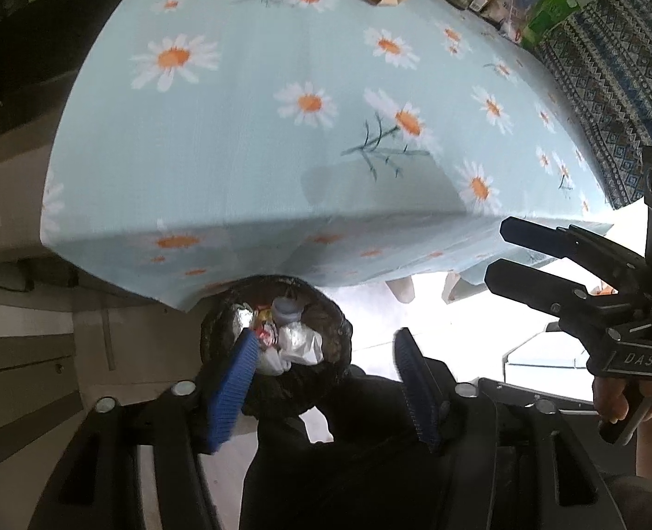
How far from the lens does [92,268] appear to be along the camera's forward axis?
5.99 inches

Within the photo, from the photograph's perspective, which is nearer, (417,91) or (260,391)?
(417,91)

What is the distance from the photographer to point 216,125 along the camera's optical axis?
138 millimetres

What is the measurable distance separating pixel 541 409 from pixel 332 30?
281 millimetres

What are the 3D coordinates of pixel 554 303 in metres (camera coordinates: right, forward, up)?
(0.103, 0.098, -0.018)

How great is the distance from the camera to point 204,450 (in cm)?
6.5

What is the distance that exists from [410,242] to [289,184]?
0.156 metres

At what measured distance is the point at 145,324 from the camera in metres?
0.810

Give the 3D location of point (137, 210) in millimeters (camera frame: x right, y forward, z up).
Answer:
(-93, 117, 27)

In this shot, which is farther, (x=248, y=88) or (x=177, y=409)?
(x=248, y=88)

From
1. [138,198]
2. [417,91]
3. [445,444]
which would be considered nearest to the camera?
[445,444]

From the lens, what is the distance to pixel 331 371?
49.4 centimetres

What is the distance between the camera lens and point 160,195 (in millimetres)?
123

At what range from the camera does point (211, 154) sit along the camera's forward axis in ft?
0.441

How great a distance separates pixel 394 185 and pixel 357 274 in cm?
29.9

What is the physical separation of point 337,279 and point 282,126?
0.373 metres

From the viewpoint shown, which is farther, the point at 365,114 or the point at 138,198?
the point at 365,114

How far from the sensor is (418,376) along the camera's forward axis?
8.9 centimetres

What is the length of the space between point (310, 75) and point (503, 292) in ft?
0.588

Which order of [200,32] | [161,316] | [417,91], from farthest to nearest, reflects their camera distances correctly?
[161,316], [417,91], [200,32]

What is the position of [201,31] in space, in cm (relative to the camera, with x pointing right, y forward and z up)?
(-9.3, 14.4, 17.3)

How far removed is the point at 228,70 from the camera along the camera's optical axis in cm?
14.6

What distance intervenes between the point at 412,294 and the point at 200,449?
1181 mm
